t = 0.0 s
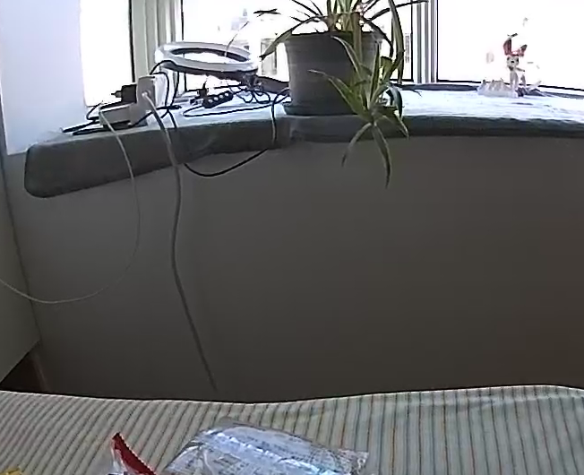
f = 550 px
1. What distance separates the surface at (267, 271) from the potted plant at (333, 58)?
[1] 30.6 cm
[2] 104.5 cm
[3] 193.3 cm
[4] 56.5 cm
[1]
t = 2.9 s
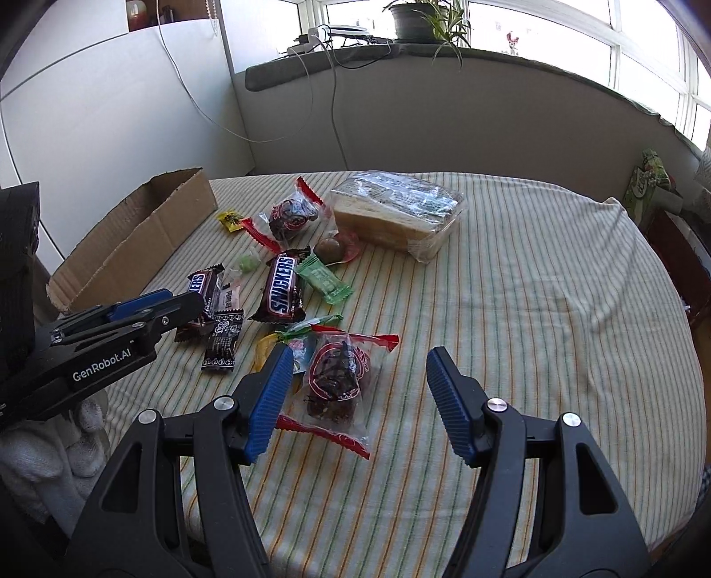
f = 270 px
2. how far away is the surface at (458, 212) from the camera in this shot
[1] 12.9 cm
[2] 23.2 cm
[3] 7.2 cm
[2]
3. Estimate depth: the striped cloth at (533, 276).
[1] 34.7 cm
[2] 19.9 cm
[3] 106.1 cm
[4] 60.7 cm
[2]
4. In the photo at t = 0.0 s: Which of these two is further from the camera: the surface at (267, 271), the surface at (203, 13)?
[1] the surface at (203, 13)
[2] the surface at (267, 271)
[1]
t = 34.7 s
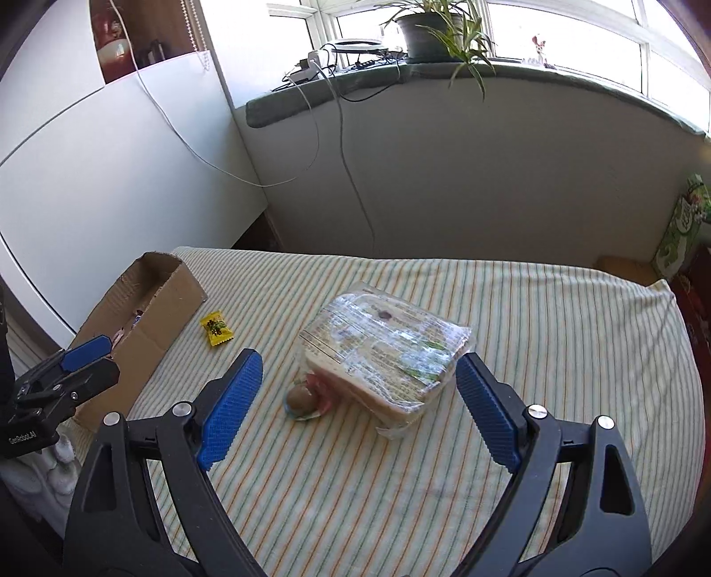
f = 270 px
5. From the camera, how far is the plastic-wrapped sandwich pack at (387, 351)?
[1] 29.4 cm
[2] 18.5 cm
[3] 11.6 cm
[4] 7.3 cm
[2]
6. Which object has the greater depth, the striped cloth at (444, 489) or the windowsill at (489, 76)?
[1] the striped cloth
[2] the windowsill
[2]
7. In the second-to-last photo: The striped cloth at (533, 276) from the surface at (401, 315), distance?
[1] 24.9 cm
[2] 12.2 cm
[2]
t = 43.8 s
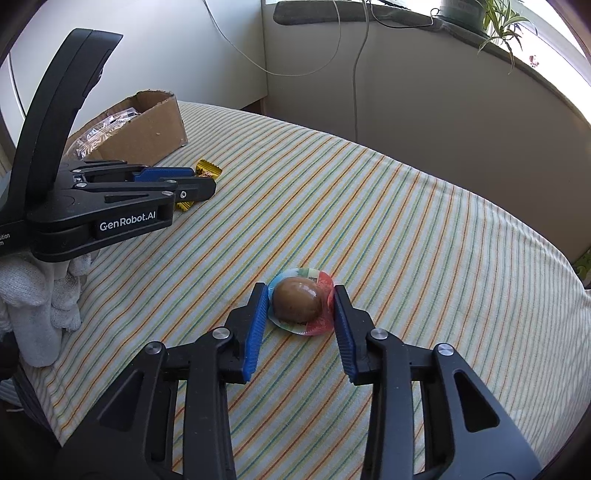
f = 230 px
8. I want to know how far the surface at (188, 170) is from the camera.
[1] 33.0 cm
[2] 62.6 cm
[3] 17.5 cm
[3]
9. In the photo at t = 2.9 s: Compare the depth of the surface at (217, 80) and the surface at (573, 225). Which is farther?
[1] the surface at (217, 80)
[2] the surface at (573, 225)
[1]
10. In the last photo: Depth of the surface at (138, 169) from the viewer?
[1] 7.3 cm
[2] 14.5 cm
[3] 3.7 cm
[2]
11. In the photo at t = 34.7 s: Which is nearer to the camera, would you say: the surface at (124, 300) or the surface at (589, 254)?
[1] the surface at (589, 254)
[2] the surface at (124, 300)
[2]
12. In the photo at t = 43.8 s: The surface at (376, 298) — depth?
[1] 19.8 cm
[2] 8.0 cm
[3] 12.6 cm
[3]
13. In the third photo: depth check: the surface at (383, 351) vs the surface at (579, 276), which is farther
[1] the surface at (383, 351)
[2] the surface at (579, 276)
[2]
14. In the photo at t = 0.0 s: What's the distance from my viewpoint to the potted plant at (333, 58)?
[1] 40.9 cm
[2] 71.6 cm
[2]
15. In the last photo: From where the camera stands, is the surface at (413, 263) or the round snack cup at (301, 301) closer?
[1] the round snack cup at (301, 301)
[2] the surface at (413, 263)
[1]
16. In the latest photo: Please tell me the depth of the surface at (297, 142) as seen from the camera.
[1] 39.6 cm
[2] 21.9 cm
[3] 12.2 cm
[2]
